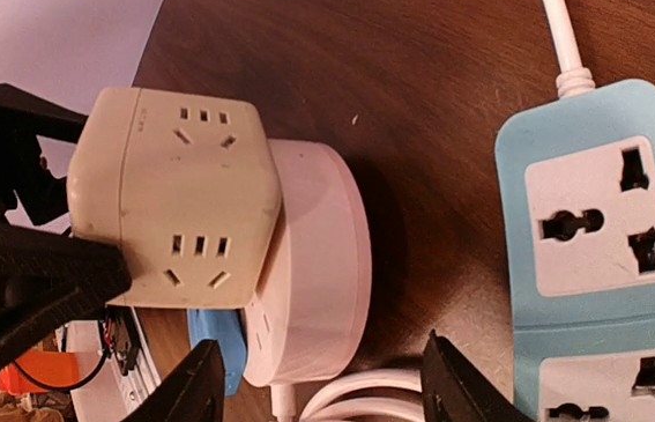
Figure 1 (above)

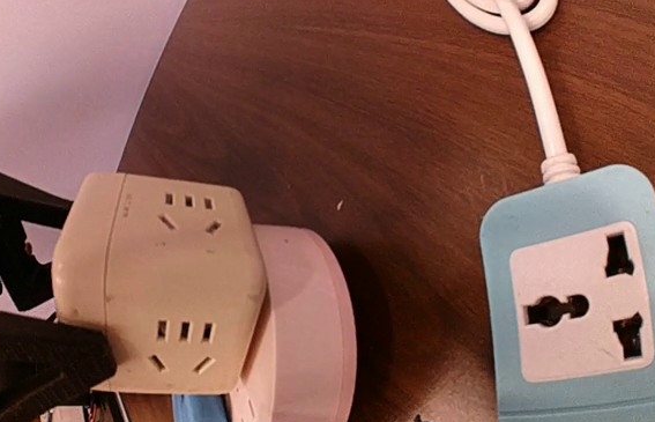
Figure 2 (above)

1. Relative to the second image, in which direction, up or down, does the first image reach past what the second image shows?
down
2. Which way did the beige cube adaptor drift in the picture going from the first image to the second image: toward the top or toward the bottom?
toward the bottom
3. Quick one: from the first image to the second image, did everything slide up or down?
down
